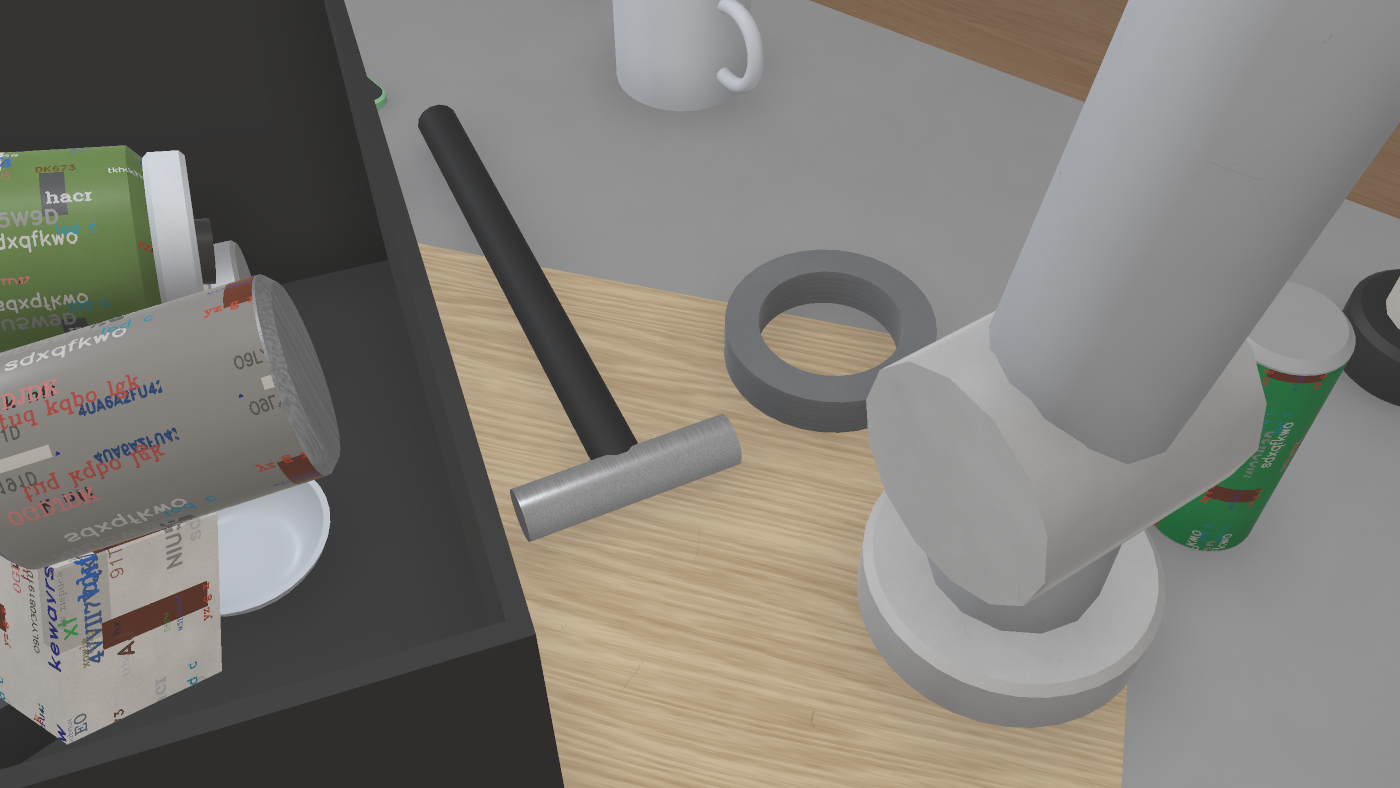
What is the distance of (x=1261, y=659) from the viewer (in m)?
0.570

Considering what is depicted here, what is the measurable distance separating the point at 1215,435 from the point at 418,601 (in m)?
0.347

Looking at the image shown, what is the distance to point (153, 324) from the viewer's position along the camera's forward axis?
422 mm

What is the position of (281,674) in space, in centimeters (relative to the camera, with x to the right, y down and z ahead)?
(-18.3, 12.3, 56.0)

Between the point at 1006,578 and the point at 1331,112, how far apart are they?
212 mm

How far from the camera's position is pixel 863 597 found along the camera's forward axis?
1.874ft

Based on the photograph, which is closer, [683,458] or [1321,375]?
[1321,375]

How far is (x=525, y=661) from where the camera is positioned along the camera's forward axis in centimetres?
33.5

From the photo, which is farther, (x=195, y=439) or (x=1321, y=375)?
(x=1321, y=375)

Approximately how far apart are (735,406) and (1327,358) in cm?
28.0

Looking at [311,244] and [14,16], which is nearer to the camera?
[14,16]

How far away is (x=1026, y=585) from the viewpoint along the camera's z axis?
1.501 ft

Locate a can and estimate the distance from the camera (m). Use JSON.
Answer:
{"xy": [158, 420], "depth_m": 0.409}

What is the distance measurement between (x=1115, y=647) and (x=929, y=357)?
0.166 meters

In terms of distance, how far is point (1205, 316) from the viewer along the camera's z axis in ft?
1.235

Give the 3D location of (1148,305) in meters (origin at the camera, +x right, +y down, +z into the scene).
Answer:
(0.132, -0.026, 0.377)

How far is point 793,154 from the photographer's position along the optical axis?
80.1 cm

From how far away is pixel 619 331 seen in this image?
700 millimetres
